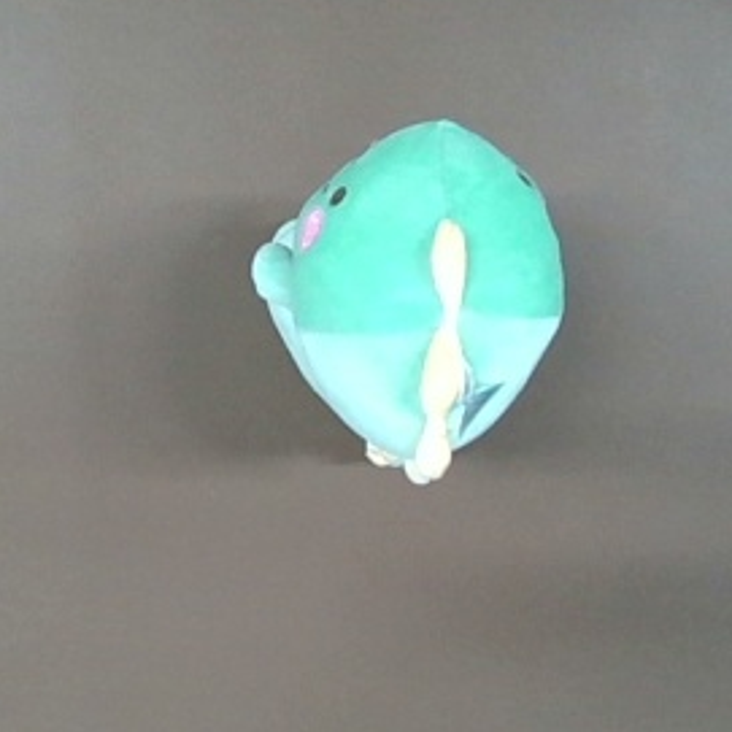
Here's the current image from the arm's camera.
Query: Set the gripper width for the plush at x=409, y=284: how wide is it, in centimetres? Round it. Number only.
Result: 11
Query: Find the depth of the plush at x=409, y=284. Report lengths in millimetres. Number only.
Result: 364
